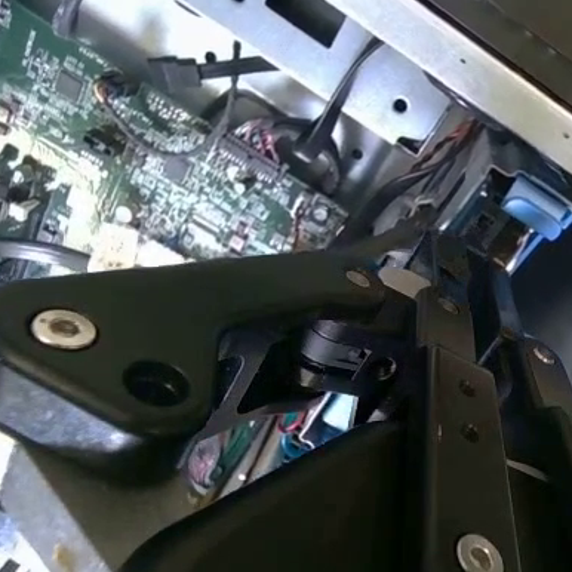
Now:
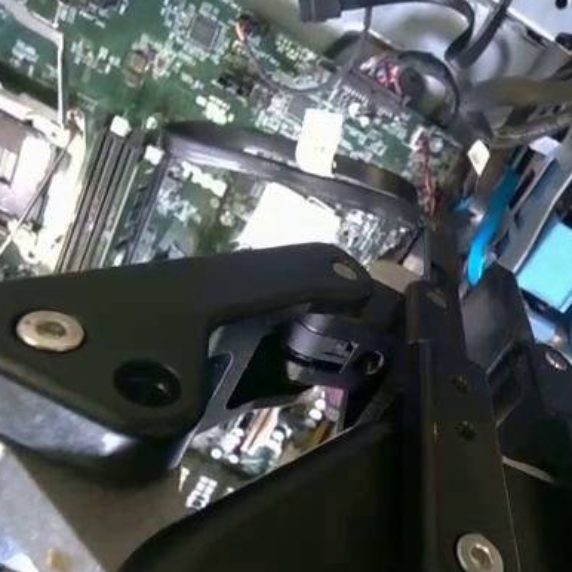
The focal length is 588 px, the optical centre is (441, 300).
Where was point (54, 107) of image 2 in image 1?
out of view
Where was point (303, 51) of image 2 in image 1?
[176, 111]
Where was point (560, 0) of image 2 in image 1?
[399, 104]
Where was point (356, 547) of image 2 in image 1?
on the gripper
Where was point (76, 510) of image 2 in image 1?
on the gripper
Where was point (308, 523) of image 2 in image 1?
on the gripper
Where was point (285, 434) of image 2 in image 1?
hidden
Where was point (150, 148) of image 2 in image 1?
[13, 205]
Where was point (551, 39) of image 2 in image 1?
[393, 141]
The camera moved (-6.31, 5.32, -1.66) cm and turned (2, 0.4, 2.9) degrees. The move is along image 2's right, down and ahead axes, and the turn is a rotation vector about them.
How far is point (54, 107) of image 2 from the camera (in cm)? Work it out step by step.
Match in image 1: out of view, so can't triangulate
Depth by eye ≈ 30.5 cm
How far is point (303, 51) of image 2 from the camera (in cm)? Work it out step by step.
Match in image 1: (176, 111)
Lens distortion: small
Without the rotation = (176, 111) rotated by (-2, -0.4, -2.9) degrees = (165, 146)
Disparity in x = 165 - 303 = -138 px
Pixels from centre = 165 - 441 = -276 px
Depth = (focal length × move right - pixels from centre × move ahead) / disparity = (588 × (-6.31) - (-276) × (-1.66)) / (-138) = (-3710.28 - 458.16) / (-138) = -4168.44 / (-138) = 30.2 cm
